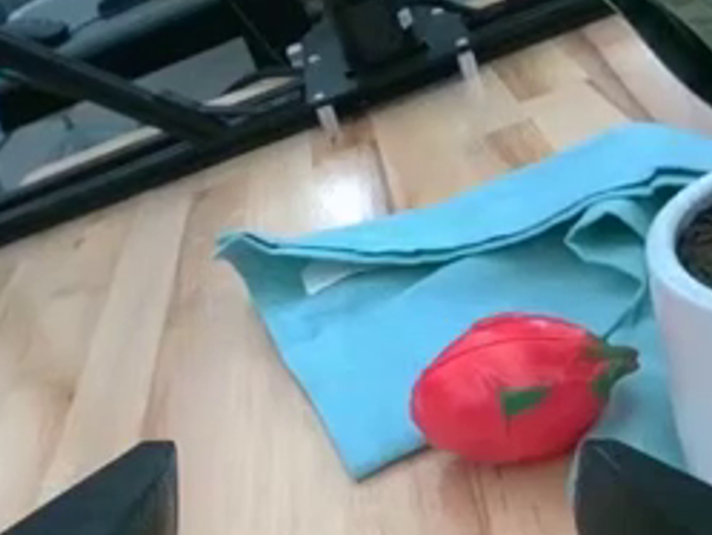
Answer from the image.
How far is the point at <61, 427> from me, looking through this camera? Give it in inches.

17.9 inches

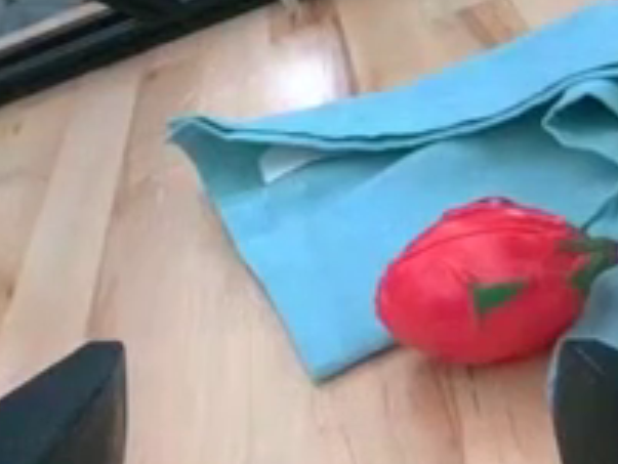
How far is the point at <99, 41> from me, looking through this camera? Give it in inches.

28.2 inches

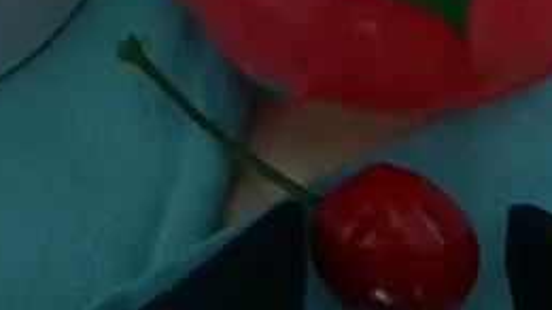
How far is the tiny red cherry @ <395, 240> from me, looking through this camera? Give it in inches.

3.7 inches

